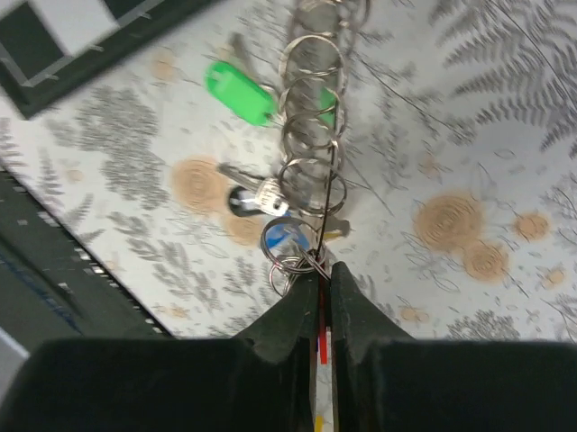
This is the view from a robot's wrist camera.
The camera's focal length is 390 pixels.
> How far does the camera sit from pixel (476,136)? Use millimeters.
roughly 232 millimeters
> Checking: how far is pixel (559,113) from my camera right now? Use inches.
roughly 8.6 inches
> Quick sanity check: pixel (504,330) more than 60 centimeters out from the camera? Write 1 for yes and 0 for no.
0
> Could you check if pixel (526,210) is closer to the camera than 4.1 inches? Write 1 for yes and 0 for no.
0
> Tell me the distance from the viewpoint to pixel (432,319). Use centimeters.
roughly 28.5 centimeters
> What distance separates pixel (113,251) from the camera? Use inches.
roughly 12.2 inches
